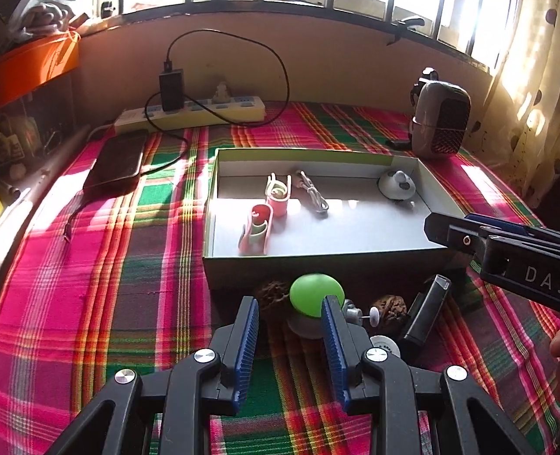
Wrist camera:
From the viewpoint of this photo, point (191, 44) is 40.9 cm away.
From the viewpoint of this photo, point (257, 446) is 11.2 cm away.
From the viewpoint of this photo, point (121, 415) is 4.7 cm away.
From the viewpoint of this photo, point (415, 83) is 52.6 cm away.
From the viewpoint of this photo, point (187, 225) is 23.4 cm away.
